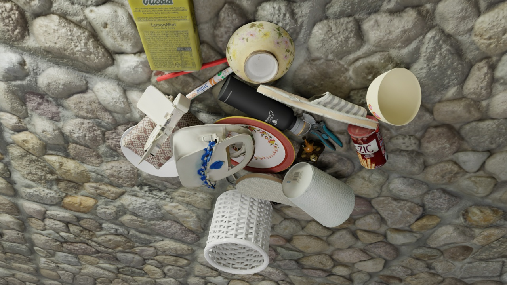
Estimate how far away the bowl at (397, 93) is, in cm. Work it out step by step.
Edge pixels: (397, 67), (397, 126)
Physical span across the view: about 12.4 cm
Span in the image = 126 - 67 = 59 px
Focal length: about 360 px
Distance = focal length * physical span / span in the image = 360 * 12.4 / 59 = 75.7 cm
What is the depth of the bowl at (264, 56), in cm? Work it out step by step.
Edge pixels: (225, 52), (294, 52)
Physical span across the view: about 14.3 cm
Span in the image = 294 - 225 = 69 px
Distance = focal length * physical span / span in the image = 360 * 14.3 / 69 = 74.6 cm
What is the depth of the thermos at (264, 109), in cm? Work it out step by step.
Edge pixels: (222, 86), (307, 132)
Physical span across the view: about 22.6 cm
Span in the image = sqrt((307 - 222)^2 + (132 - 86)^2) = 97 px
Distance = focal length * physical span / span in the image = 360 * 22.6 / 97 = 83.9 cm
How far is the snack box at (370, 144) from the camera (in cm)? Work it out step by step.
Edge pixels: (357, 125), (371, 169)
Physical span across the view: about 11.1 cm
Span in the image = sqrt((371 - 357)^2 + (169 - 125)^2) = 46 px
Distance = focal length * physical span / span in the image = 360 * 11.1 / 46 = 86.9 cm
